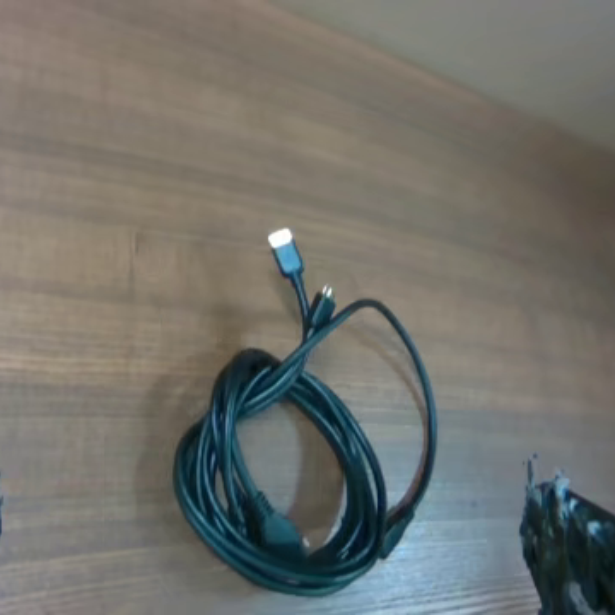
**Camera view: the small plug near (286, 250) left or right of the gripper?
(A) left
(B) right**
(B)

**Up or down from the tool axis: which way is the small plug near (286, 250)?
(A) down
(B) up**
(A)

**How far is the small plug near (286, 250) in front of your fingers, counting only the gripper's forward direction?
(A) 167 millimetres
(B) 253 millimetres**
(B)

